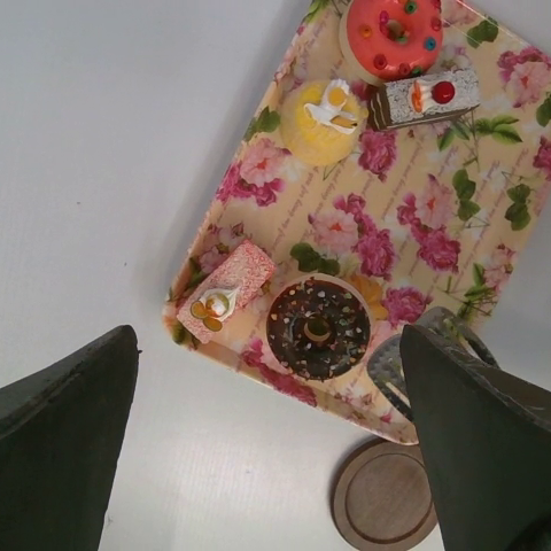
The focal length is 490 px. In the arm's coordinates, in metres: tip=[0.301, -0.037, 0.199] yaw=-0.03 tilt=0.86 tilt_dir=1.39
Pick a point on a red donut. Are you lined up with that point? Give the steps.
Red donut: at (392, 33)
Going straight down, the gripper lands at: (228, 299)
Offset right in the picture ≈ 0.106 m
Offset up in the picture ≈ 0.167 m
Picture right, in the arm's axes = (cos(yaw), sin(yaw)) = (cos(-0.03), sin(-0.03)) = (1.000, -0.030)
Picture up, in the arm's axes = (-sin(yaw), cos(yaw)) = (0.030, 1.000)
Move = offset right · picture right + offset up · picture up = 0.106 · (1.000, -0.030) + 0.167 · (0.030, 1.000) = (0.111, 0.164) m
Goal = tip + move = (0.301, -0.037) + (0.111, 0.164) = (0.412, 0.127) m
Distance to move = √(0.111² + 0.164²) = 0.198 m
Lined up (within 0.02 m)? 0.198 ≥ 0.02, so no
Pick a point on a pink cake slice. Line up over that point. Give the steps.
Pink cake slice: at (246, 270)
Going straight down, the gripper lands at: (228, 299)
Offset right in the picture ≈ 0.011 m
Offset up in the picture ≈ 0.017 m
Picture right, in the arm's axes = (cos(yaw), sin(yaw)) = (cos(-0.03), sin(-0.03)) = (1.000, -0.030)
Picture up, in the arm's axes = (-sin(yaw), cos(yaw)) = (0.030, 1.000)
Move = offset right · picture right + offset up · picture up = 0.011 · (1.000, -0.030) + 0.017 · (0.030, 1.000) = (0.012, 0.017) m
Goal = tip + move = (0.301, -0.037) + (0.012, 0.017) = (0.313, -0.020) m
Distance to move = √(0.012² + 0.017²) = 0.021 m
Already lined up (within 0.02 m)? 0.021 ≥ 0.02, so no
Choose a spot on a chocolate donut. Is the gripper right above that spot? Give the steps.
Chocolate donut: at (317, 324)
Going straight down, the gripper lands at: (228, 299)
Offset right in the picture ≈ 0.056 m
Offset up in the picture ≈ -0.016 m
Picture right, in the arm's axes = (cos(yaw), sin(yaw)) = (cos(-0.03), sin(-0.03)) = (1.000, -0.030)
Picture up, in the arm's axes = (-sin(yaw), cos(yaw)) = (0.030, 1.000)
Move = offset right · picture right + offset up · picture up = 0.056 · (1.000, -0.030) + (-0.016) · (0.030, 1.000) = (0.056, -0.018) m
Goal = tip + move = (0.301, -0.037) + (0.056, -0.018) = (0.357, -0.055) m
Distance to move = √(0.056² + (-0.018)²) = 0.059 m
Lined up (within 0.02 m)? 0.059 ≥ 0.02, so no
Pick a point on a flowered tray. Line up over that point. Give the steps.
Flowered tray: at (405, 220)
Going straight down, the gripper lands at: (228, 299)
Offset right in the picture ≈ 0.130 m
Offset up in the picture ≈ 0.051 m
Picture right, in the arm's axes = (cos(yaw), sin(yaw)) = (cos(-0.03), sin(-0.03)) = (1.000, -0.030)
Picture up, in the arm's axes = (-sin(yaw), cos(yaw)) = (0.030, 1.000)
Move = offset right · picture right + offset up · picture up = 0.130 · (1.000, -0.030) + 0.051 · (0.030, 1.000) = (0.132, 0.047) m
Goal = tip + move = (0.301, -0.037) + (0.132, 0.047) = (0.433, 0.010) m
Distance to move = √(0.132² + 0.047²) = 0.140 m
Already lined up (within 0.02 m)? 0.140 ≥ 0.02, so no
